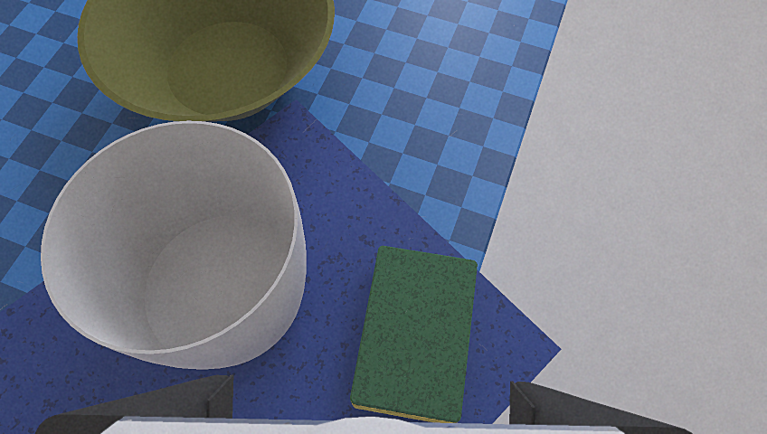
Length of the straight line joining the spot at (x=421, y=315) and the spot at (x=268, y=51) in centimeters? 27
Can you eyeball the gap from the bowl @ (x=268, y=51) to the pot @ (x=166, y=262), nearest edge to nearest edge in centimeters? 3
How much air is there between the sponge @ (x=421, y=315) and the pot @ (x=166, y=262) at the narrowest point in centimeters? 4
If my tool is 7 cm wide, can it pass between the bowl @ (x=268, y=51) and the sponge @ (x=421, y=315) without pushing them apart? Yes.
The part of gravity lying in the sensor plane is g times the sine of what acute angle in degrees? 25
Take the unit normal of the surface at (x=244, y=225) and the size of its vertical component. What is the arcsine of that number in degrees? 90
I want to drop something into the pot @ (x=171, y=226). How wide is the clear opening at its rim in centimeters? 13
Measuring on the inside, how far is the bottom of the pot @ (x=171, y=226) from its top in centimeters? 10
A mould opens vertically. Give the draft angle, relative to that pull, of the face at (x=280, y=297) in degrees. 2
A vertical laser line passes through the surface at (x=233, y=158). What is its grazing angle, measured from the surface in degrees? 4
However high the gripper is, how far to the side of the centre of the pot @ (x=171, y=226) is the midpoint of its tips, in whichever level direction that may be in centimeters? 15
